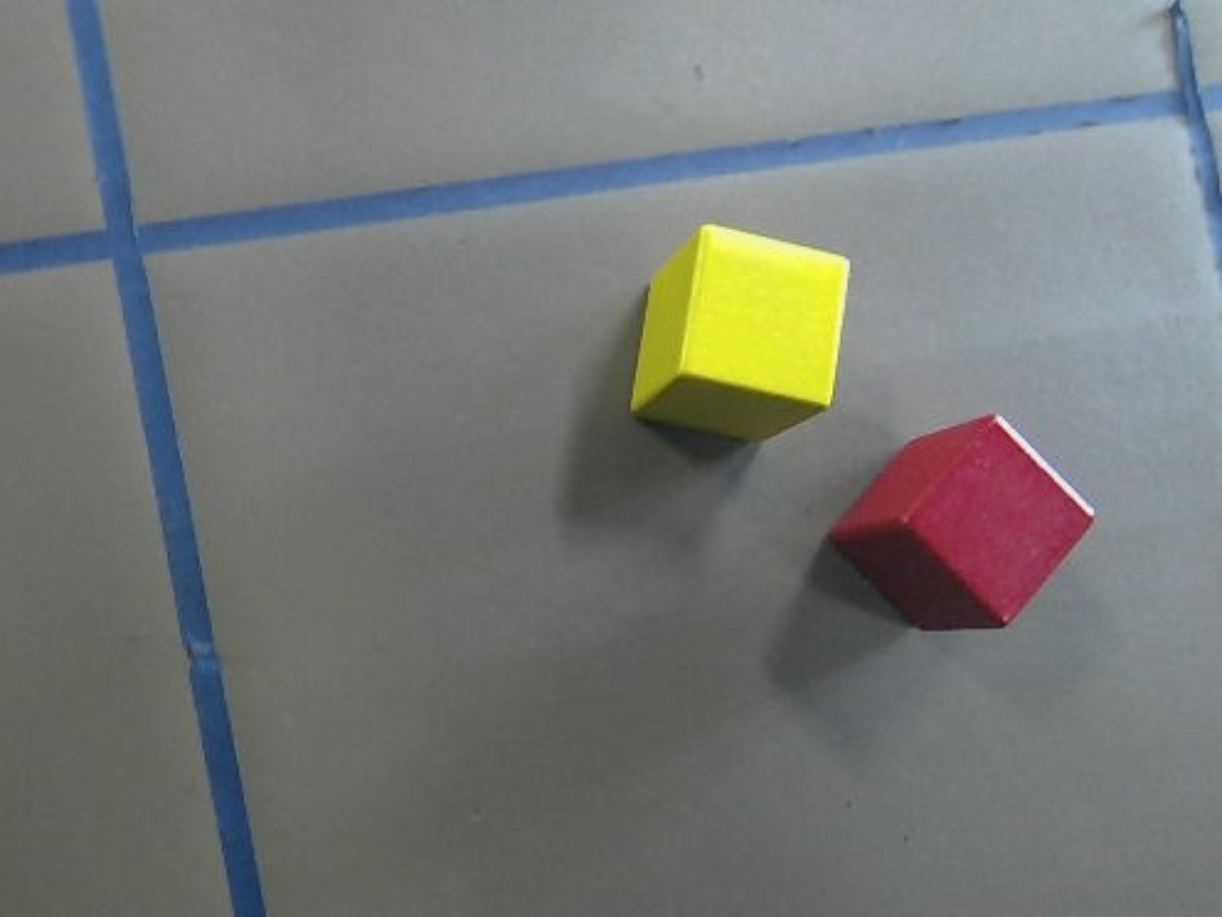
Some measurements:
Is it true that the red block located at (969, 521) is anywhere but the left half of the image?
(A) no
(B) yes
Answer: (B) yes
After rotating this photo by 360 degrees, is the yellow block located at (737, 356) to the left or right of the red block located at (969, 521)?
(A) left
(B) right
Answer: (A) left
